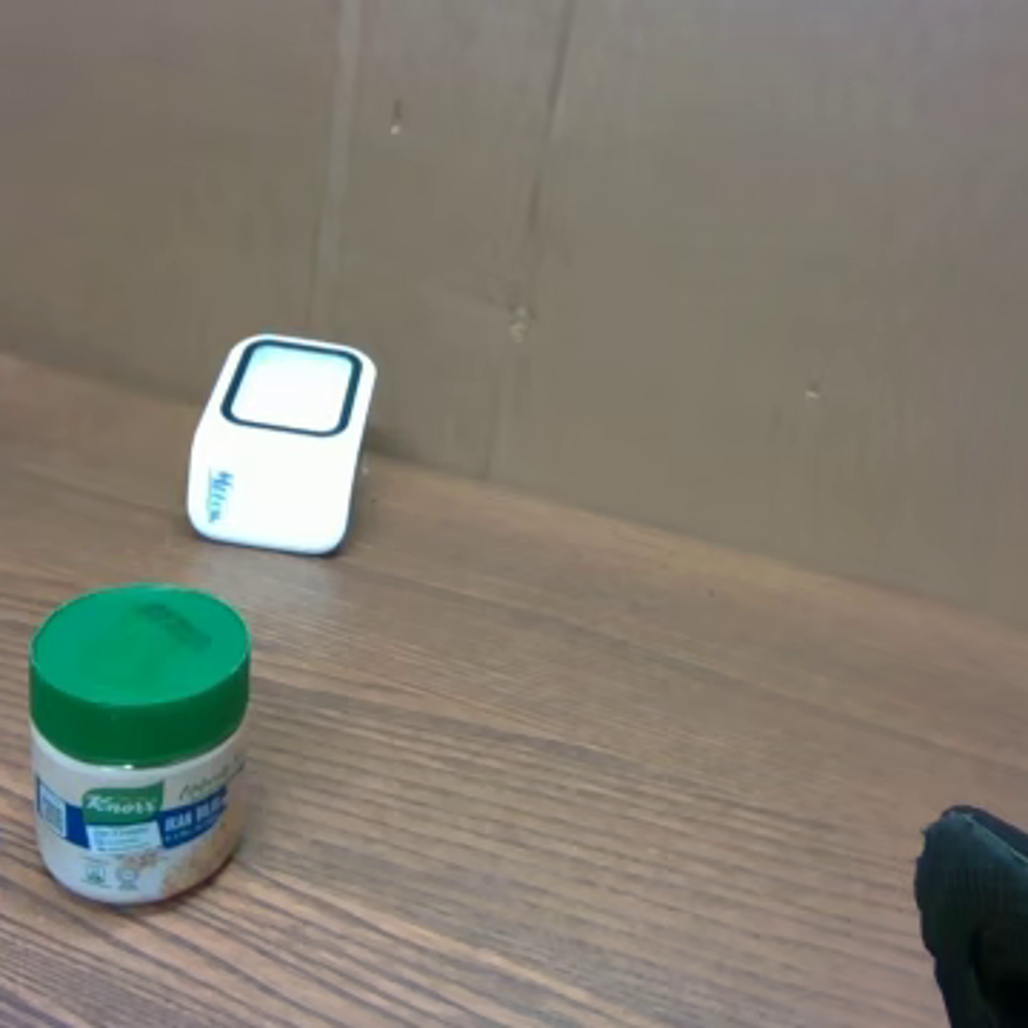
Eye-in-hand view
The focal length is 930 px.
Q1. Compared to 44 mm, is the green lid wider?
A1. Yes

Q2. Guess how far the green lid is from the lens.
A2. 269 mm

